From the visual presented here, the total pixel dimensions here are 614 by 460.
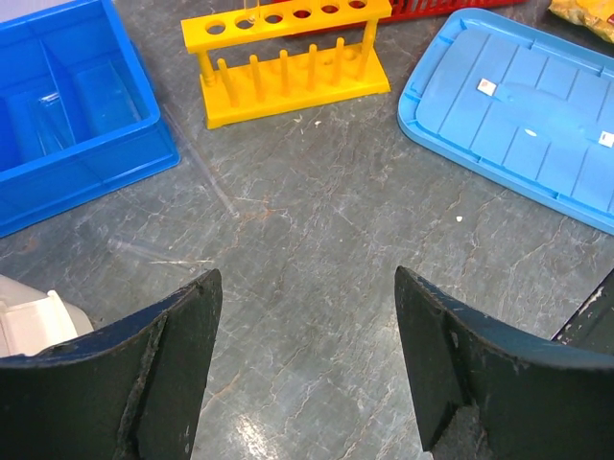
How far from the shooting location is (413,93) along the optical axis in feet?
1.547

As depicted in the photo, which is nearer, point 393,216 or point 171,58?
point 393,216

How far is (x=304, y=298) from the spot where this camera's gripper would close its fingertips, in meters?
0.243

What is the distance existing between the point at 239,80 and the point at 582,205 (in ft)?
1.423

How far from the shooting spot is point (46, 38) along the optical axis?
1.400 feet

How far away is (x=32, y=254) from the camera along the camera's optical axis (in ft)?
1.309

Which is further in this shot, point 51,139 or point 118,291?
point 51,139

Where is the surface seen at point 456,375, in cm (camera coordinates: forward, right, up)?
(8.8, 3.4, -3.4)

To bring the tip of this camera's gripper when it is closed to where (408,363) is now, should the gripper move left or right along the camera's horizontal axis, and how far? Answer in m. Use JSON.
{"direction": "right", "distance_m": 0.035}

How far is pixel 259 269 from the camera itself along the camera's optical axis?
15.62 inches

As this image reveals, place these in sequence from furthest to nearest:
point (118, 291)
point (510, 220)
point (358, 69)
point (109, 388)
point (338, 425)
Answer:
1. point (358, 69)
2. point (510, 220)
3. point (118, 291)
4. point (338, 425)
5. point (109, 388)

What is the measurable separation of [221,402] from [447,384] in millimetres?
309

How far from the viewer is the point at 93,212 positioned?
1.368 ft

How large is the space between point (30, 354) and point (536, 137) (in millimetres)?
533

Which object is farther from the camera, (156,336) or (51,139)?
(51,139)

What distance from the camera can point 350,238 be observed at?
411 millimetres

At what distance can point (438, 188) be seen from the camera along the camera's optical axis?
435 mm

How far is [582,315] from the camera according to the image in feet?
1.263

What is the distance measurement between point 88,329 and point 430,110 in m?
0.448

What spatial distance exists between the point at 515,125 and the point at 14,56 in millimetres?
596

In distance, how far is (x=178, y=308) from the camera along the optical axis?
103 mm

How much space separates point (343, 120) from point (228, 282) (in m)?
0.241

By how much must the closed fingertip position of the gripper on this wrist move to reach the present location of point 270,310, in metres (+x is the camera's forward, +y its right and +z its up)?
(0.233, -0.041, -0.061)

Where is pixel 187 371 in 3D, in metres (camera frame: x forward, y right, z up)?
(0.108, -0.036, -0.040)

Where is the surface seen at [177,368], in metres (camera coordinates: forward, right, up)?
(0.100, -0.036, -0.037)

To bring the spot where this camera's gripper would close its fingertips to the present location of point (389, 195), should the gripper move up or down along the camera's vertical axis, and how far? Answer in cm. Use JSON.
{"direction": "up", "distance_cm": 6.0}

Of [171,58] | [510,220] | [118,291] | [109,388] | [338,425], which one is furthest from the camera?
[171,58]
